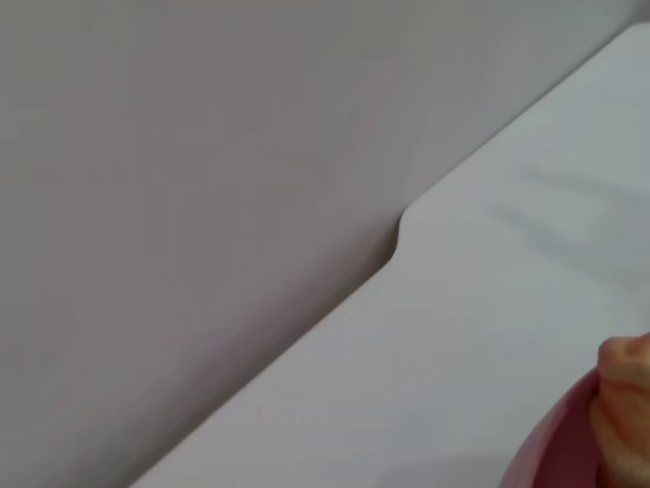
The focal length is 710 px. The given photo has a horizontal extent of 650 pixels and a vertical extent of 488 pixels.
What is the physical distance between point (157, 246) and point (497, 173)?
288mm

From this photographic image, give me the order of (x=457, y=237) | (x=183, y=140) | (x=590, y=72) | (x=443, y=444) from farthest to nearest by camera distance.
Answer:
1. (x=590, y=72)
2. (x=457, y=237)
3. (x=443, y=444)
4. (x=183, y=140)

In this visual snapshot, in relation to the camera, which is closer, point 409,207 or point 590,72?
point 409,207

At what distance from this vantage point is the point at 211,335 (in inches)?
14.99

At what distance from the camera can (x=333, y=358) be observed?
0.40m

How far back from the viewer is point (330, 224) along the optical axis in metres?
0.42

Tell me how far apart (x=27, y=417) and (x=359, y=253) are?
0.23 meters

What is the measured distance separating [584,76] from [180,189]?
1.427 feet

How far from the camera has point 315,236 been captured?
0.42 m

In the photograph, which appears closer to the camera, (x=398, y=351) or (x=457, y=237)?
(x=398, y=351)

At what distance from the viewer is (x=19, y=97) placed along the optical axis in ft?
0.77

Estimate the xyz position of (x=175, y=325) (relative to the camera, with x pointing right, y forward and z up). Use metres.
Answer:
(-0.075, 0.354, -0.041)

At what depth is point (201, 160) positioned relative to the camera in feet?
1.03

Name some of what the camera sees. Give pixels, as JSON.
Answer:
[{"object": "bread", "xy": [643, 425]}]

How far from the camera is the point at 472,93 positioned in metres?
0.49

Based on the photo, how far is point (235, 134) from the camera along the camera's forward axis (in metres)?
0.32

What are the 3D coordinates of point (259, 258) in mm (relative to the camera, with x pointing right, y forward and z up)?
(-36, 383, -8)

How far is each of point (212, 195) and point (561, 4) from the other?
35.1cm
